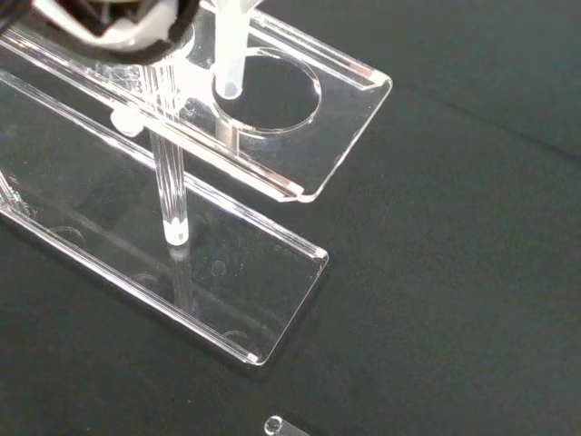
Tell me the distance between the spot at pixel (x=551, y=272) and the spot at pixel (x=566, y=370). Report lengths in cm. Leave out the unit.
7.4

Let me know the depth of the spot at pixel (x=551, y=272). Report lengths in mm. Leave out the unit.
419

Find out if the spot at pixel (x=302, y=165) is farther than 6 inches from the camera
yes

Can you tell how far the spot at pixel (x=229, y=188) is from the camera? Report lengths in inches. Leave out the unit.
16.6

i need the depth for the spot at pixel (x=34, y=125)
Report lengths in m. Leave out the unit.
0.427

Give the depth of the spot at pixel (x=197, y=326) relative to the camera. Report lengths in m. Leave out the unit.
0.363

